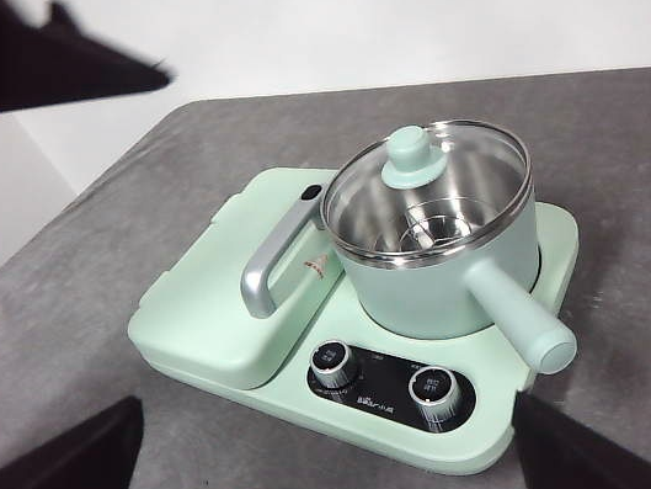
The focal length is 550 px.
If the lid at pixel (436,189) were knocked straight sideways toward the farther of the photo's left and right edges, which edge would it head for, left or right?
Answer: Left
Which side of the frame should the arm head for if it wants to avoid the lid at pixel (436,189): right or left?
Answer: Left
